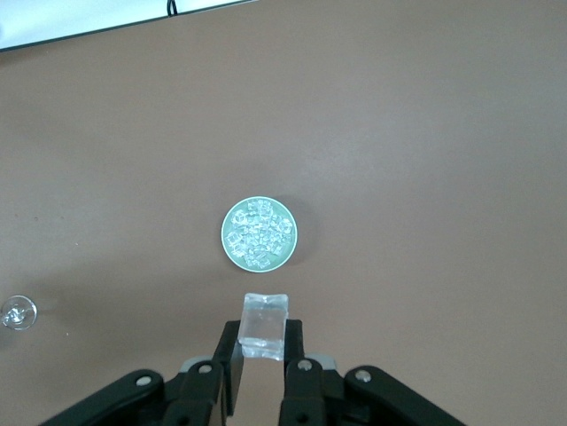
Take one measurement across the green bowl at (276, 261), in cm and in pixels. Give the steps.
Real span ≈ 13.5 cm
Opposite edges: (221, 234), (297, 234)
Span in the image = 297 - 221 = 76 px
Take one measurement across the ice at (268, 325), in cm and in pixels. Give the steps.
Real span ≈ 1.9 cm
Opposite edges: (241, 323), (284, 327)
Span in the image = sqrt((284 - 241)^2 + (327 - 323)^2) = 43 px
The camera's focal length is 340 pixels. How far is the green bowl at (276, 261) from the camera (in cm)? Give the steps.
Depth = focal length * real span / span in the image = 340 * 13.5 / 76 = 60.4 cm
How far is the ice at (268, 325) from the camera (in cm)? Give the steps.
Depth = focal length * real span / span in the image = 340 * 1.9 / 43 = 15.0 cm
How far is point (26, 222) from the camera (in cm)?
66.7
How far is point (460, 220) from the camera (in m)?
0.650
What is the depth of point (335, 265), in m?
0.657
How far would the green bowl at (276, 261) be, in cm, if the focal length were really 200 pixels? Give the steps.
Depth = focal length * real span / span in the image = 200 * 13.5 / 76 = 35.5 cm
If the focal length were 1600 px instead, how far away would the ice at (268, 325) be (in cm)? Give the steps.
Depth = focal length * real span / span in the image = 1600 * 1.9 / 43 = 70.7 cm
